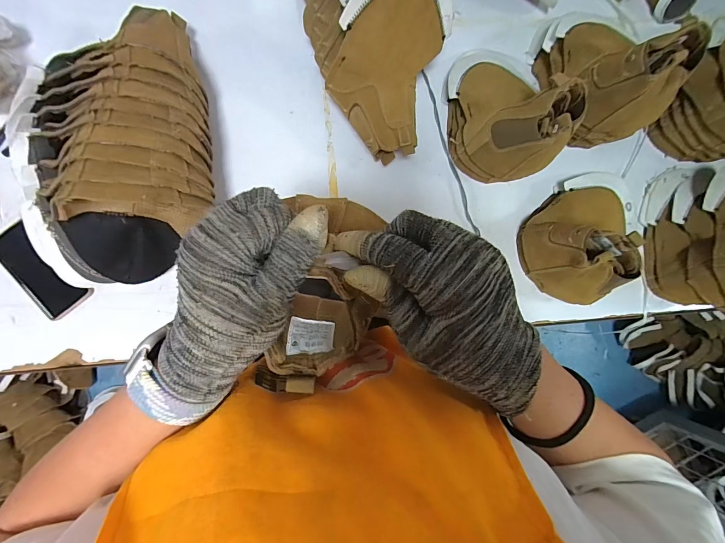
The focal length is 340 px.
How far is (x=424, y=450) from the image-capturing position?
199mm

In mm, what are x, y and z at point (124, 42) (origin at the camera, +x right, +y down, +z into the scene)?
(-319, -307, 462)

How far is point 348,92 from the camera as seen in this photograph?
20.63 inches

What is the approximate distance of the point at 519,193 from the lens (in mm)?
651

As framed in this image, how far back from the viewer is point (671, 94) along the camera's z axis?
1.597 ft

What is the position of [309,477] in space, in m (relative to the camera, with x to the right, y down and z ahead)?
(-0.029, 0.114, 0.191)

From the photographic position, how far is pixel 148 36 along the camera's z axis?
48.1 cm

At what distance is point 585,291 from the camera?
1.804ft

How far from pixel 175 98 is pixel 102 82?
0.08 metres

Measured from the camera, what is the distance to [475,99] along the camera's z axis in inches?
22.27

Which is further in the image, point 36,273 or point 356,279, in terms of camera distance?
point 36,273

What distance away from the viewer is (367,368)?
264mm

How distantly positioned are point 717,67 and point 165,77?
87.3 centimetres

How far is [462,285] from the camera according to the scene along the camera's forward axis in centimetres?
19.0

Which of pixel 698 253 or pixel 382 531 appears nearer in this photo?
pixel 382 531

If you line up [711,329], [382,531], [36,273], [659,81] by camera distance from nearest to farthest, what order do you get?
[382,531], [659,81], [36,273], [711,329]

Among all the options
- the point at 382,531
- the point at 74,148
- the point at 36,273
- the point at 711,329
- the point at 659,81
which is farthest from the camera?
the point at 711,329

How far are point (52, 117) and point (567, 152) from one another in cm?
82.4

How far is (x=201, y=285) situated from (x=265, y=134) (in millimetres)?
510

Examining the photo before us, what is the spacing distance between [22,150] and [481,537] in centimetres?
64.4

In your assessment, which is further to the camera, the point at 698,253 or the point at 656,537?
the point at 698,253

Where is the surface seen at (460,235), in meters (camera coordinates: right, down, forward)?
(0.061, -0.022, 0.213)

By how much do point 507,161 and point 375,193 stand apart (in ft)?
0.74
